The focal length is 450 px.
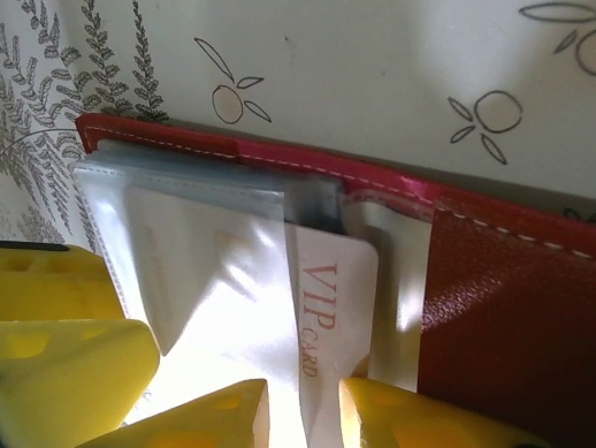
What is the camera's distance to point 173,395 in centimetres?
13.4

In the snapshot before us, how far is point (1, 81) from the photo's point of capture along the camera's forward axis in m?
0.16

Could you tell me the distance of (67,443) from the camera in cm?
9.8

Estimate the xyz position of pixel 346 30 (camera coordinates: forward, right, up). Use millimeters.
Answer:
(66, 7, 29)

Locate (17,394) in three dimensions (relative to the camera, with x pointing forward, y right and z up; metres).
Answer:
(0.088, -0.055, -0.034)

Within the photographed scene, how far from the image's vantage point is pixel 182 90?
0.10m

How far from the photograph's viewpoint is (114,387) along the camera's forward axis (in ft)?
0.35

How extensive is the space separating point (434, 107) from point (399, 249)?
0.02 meters

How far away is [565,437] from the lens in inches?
2.61

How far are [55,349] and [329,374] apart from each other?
61 millimetres

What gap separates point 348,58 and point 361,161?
0.63 inches

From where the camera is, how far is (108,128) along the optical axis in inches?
4.49

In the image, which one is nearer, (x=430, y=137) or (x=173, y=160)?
(x=430, y=137)

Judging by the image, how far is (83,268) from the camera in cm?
14.2

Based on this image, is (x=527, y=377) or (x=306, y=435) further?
(x=306, y=435)

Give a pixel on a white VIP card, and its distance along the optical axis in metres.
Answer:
(328, 320), 0.086 metres

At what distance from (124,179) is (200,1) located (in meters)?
0.04
